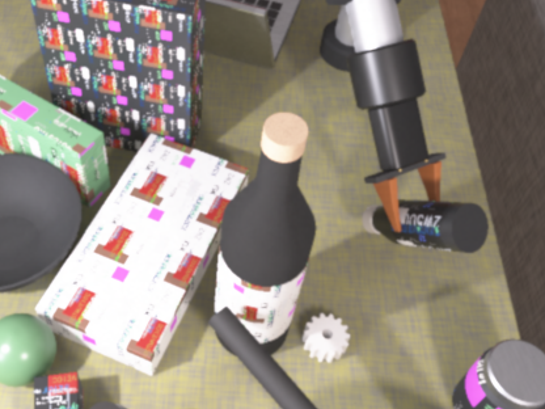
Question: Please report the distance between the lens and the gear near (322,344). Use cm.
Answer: about 68.6 centimeters

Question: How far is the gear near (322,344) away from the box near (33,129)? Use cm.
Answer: about 36.8 centimeters

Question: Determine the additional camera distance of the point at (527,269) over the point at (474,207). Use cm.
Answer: about 65.8 centimeters

